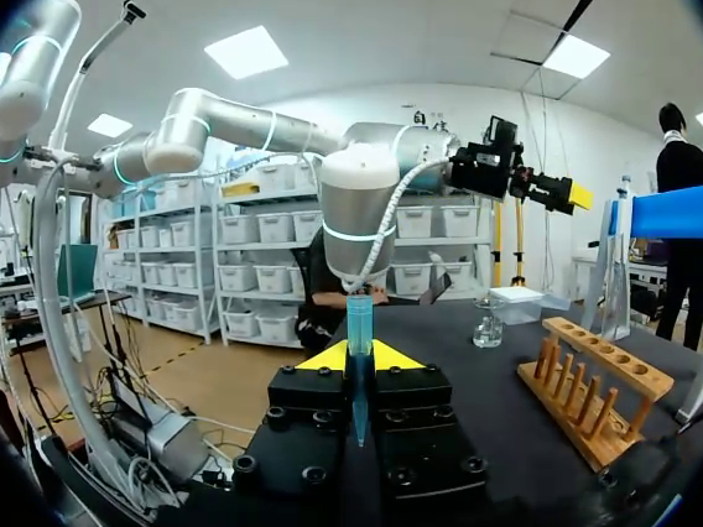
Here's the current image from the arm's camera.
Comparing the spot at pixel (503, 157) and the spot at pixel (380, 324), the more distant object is the spot at pixel (380, 324).
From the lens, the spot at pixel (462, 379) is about 33 cm away.
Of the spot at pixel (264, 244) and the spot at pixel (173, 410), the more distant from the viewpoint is the spot at pixel (264, 244).
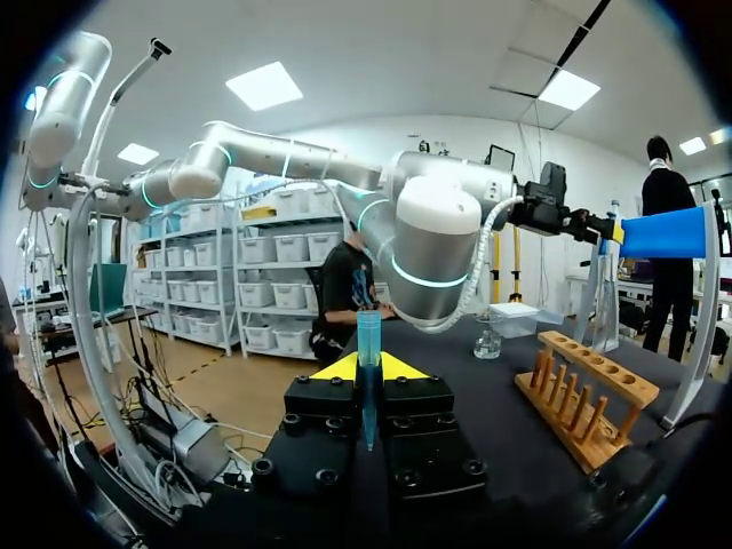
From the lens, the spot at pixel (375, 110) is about 230 cm away.
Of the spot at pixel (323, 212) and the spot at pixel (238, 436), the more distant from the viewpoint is the spot at pixel (323, 212).
